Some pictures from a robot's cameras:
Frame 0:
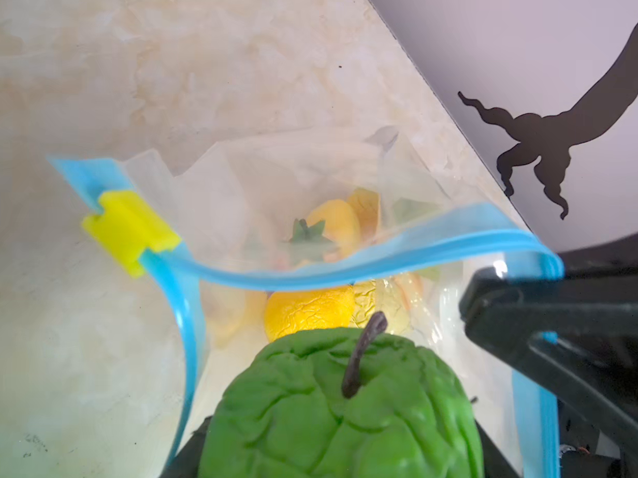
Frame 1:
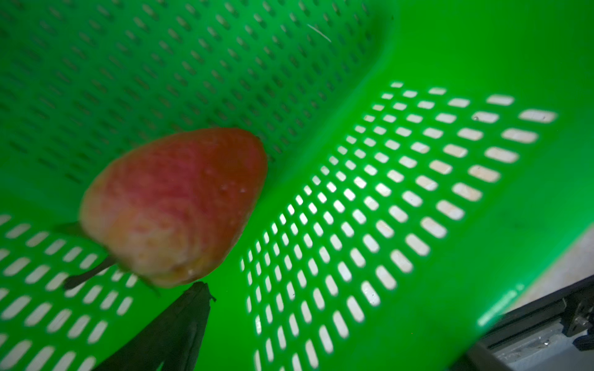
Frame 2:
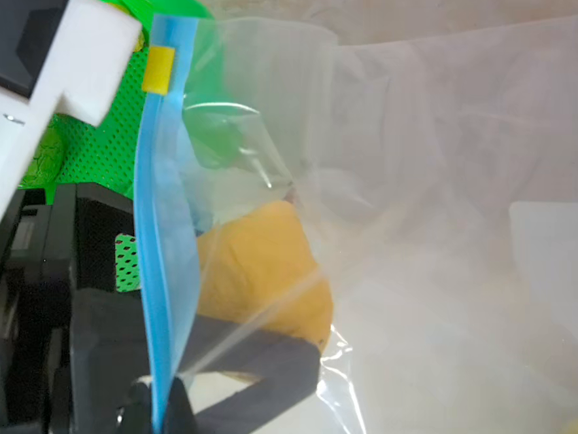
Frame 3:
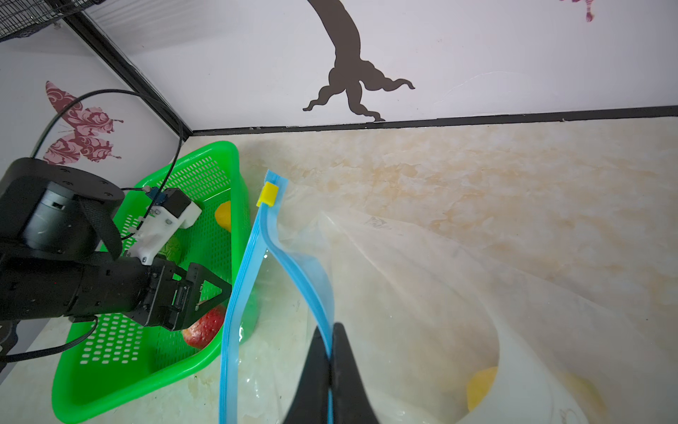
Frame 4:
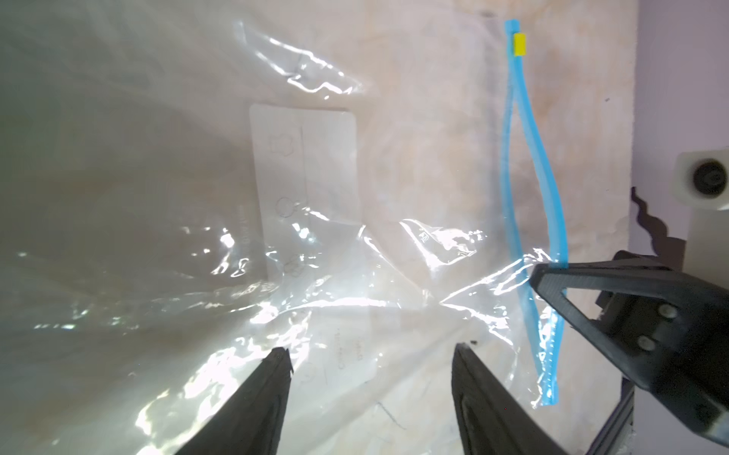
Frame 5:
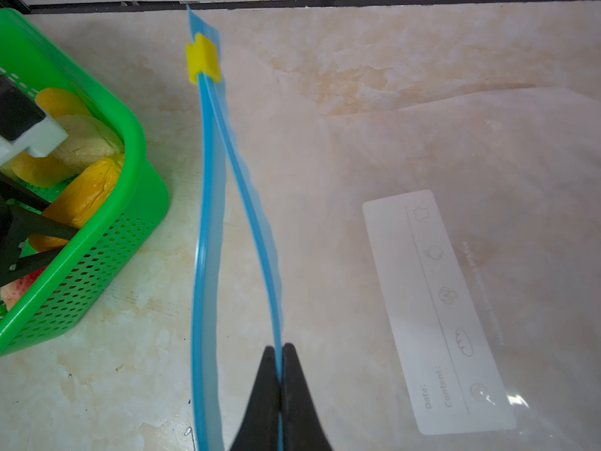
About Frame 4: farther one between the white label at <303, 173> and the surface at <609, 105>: surface at <609, 105>
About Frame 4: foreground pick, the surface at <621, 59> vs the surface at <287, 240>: surface at <287, 240>
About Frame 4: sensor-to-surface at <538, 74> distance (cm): 24
